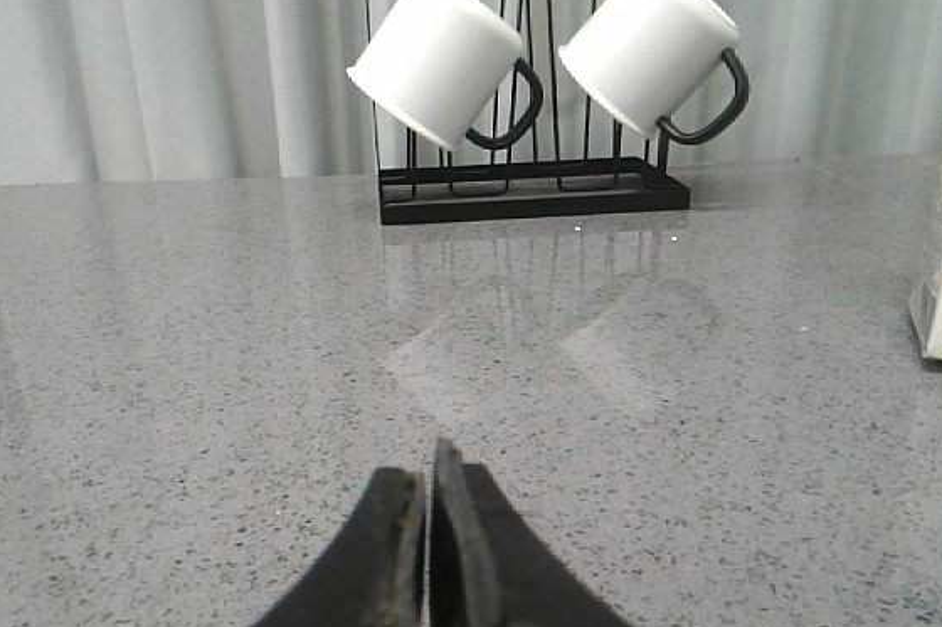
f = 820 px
Operator: Looking through the camera, which side of the black handle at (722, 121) does the cup sit on, left or right?
Robot: left
Operator: To slide the cup away from the black handle, which way should I push it, left or right, from the camera's view?
Robot: left
